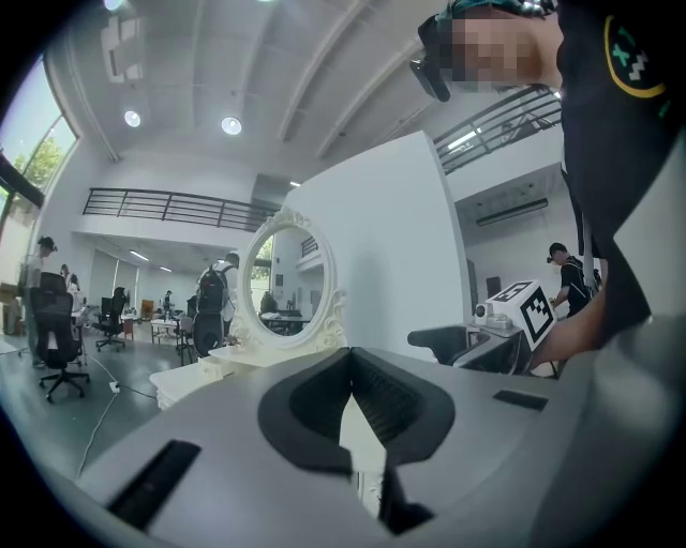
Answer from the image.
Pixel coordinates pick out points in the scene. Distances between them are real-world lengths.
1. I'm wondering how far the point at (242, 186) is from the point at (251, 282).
Approx. 188.6 in
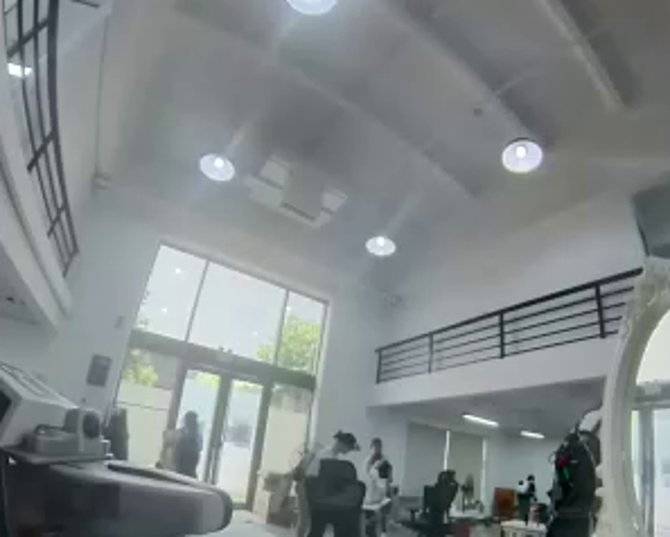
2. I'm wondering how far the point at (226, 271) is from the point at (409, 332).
Approx. 135.3 in
